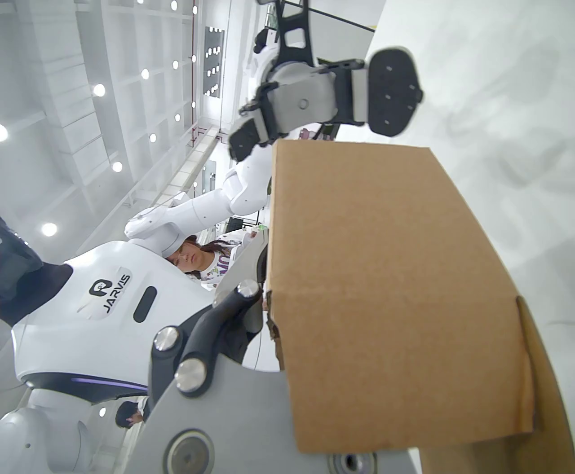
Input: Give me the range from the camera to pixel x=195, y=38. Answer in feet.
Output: 18 feet
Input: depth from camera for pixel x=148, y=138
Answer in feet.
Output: 17 feet
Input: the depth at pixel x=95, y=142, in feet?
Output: 13 feet
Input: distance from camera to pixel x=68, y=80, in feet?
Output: 11 feet
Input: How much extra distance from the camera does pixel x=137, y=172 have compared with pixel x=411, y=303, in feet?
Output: 16 feet
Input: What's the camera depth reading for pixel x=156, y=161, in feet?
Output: 18 feet
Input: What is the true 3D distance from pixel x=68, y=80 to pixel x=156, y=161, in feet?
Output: 8 feet
